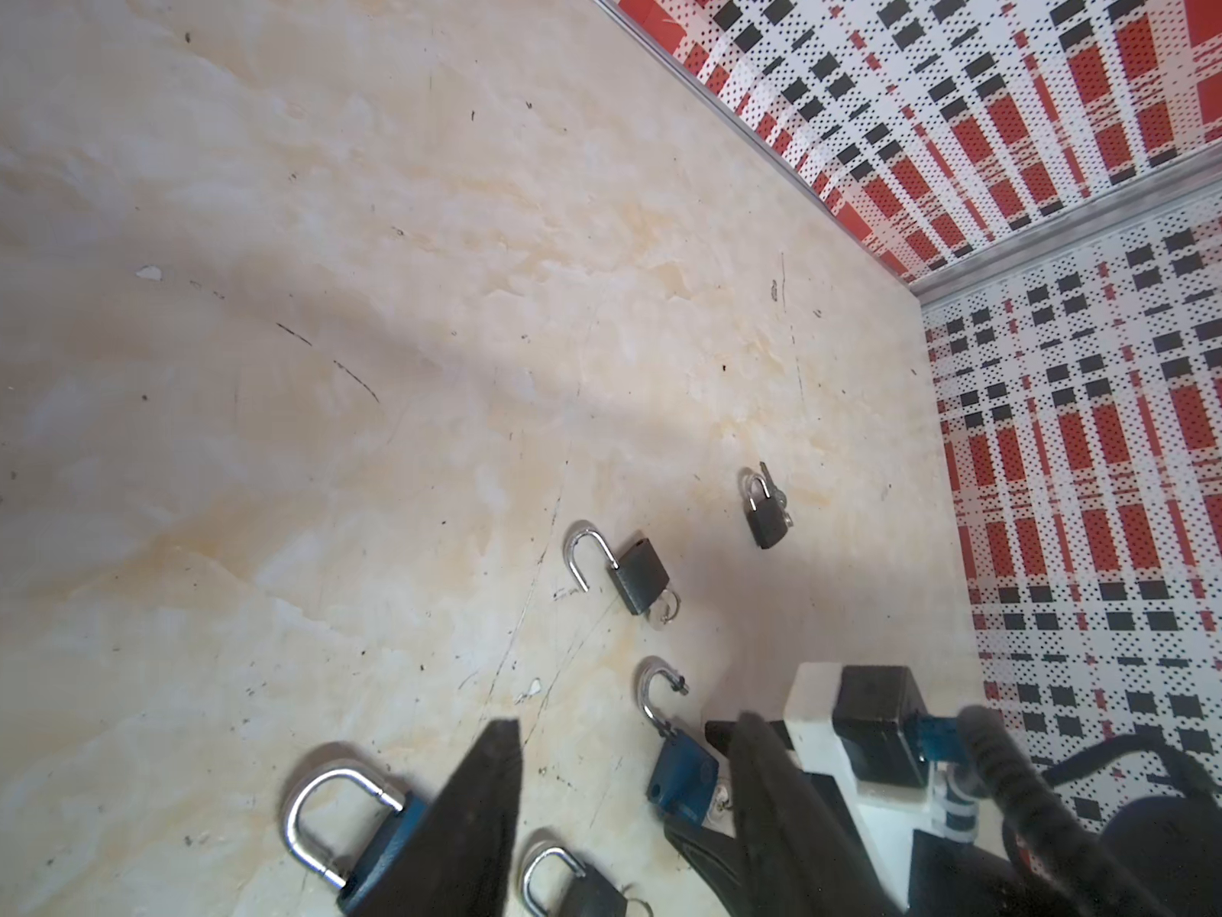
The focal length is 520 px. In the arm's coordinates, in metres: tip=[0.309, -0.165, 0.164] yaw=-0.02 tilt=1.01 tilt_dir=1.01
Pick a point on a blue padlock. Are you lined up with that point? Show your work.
Blue padlock: pixel (311, 781)
Where the gripper would land, going straight down: (374, 702)
Gap right in the image: about -0.019 m
Gap up in the image: about -0.023 m
Image right, in the arm's axes = (cos(yaw), sin(yaw)) = (cos(-0.02), sin(-0.02)) = (1.000, -0.020)
Image up, in the arm's axes = (-sin(yaw), cos(yaw)) = (0.020, 1.000)
Move = gap right * image right + gap up * image up = -0.019 * (1.000, -0.020) + (-0.023) * (0.020, 1.000) = (-0.019, -0.023) m
Goal = tip + move = (0.309, -0.165) + (-0.019, -0.023) = (0.290, -0.188) m
Length of the move = sqrt((-0.019)^2 + (-0.023)^2) = 0.030 m
Lined up (within 0.02 m)? 0.030 >= 0.02, so no
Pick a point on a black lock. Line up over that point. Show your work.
Black lock: pixel (637, 571)
Where the gripper would land, going straight down: (374, 702)
Gap right in the image: about 0.130 m
Gap up in the image: about 0.058 m
Image right, in the arm's axes = (cos(yaw), sin(yaw)) = (cos(-0.02), sin(-0.02)) = (1.000, -0.020)
Image up, in the arm's axes = (-sin(yaw), cos(yaw)) = (0.020, 1.000)
Move = gap right * image right + gap up * image up = 0.130 * (1.000, -0.020) + 0.058 * (0.020, 1.000) = (0.131, 0.055) m
Goal = tip + move = (0.309, -0.165) + (0.131, 0.055) = (0.440, -0.110) m
Length of the move = sqrt(0.131^2 + 0.055^2) = 0.142 m
Lined up already (within 0.02 m)? 0.142 >= 0.02, so no
